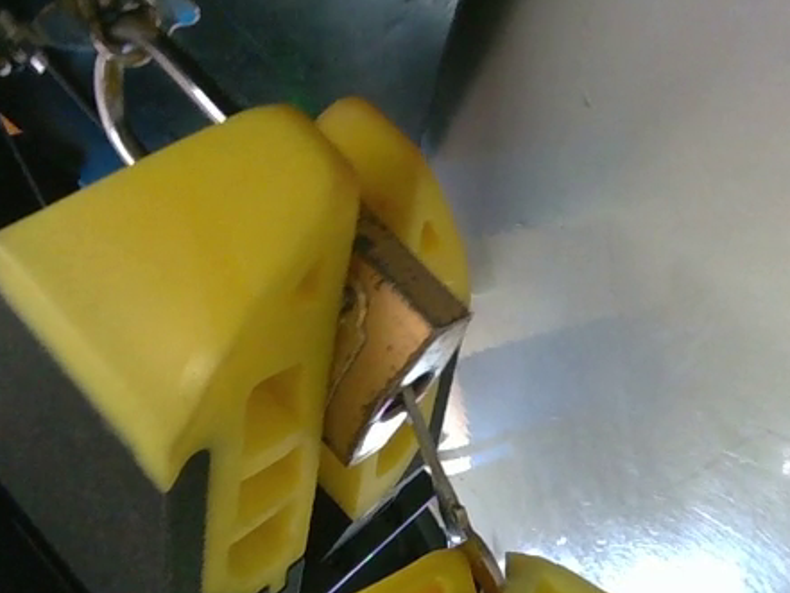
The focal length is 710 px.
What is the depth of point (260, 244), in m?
0.074
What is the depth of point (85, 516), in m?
0.083
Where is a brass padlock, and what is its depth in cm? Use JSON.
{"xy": [391, 341], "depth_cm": 8.6}
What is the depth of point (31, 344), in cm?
7.6
